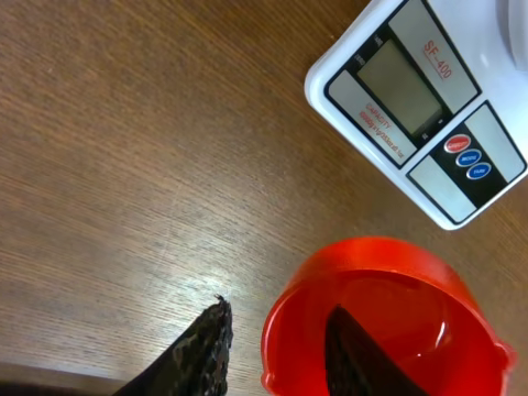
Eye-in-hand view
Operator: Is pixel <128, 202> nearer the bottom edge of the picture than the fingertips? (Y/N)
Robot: N
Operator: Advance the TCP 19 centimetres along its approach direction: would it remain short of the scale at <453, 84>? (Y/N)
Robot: N
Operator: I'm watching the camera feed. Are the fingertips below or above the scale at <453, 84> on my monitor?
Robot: below
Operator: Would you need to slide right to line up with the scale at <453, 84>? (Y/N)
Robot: Y
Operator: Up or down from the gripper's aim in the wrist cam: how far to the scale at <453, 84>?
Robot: up by 4.6 centimetres
